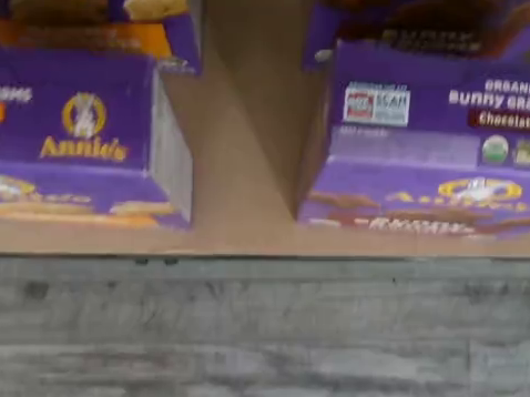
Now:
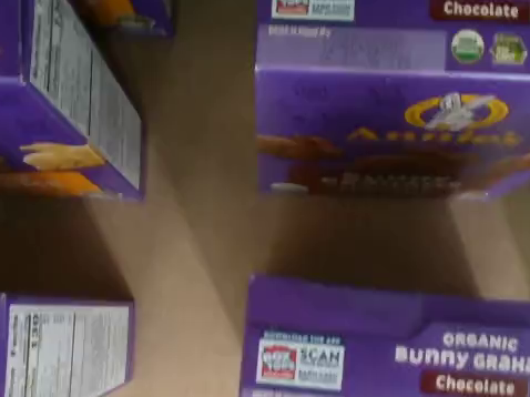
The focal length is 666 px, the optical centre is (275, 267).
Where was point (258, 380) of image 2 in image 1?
[345, 119]
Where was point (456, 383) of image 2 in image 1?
[494, 118]
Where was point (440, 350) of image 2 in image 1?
[483, 93]
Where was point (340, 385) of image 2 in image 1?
[407, 121]
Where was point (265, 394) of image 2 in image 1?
[350, 129]
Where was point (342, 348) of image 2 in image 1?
[408, 93]
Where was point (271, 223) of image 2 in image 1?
[310, 95]
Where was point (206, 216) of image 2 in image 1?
[254, 89]
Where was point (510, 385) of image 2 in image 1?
out of view
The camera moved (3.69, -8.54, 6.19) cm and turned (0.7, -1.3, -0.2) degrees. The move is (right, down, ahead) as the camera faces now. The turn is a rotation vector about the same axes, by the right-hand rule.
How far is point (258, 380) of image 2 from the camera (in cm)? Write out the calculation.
Match in image 1: (345, 119)
Lens distortion: small
With the camera's turn undone = (345, 119) rotated by (-0.7, 1.3, 0.2) degrees = (361, 127)
Parallax in y = 127 − 380 = -253 px
Pixels from centre = 127 − 267 = -140 px
Depth = (focal length × move down − pixels from centre × move ahead) ÷ parallax = (666 × (-8.54) − (-140) × 6.19) ÷ (-253) = (-5687.64 − (-866.6)) ÷ (-253) = -4821.04 ÷ (-253) = 19.1 cm
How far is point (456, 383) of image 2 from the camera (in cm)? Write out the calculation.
Match in image 1: (494, 118)
Lens distortion: small
With the camera's turn undone = (494, 118) rotated by (-0.7, 1.3, 0.2) degrees = (511, 126)
Parallax in y = 126 − 383 = -257 px
Pixels from centre = 126 − 267 = -141 px
Depth = (focal length × move down − pixels from centre × move ahead) ÷ parallax = (666 × (-8.54) − (-141) × 6.19) ÷ (-257) = (-5687.64 − (-872.79)) ÷ (-257) = -4814.85 ÷ (-257) = 18.7 cm
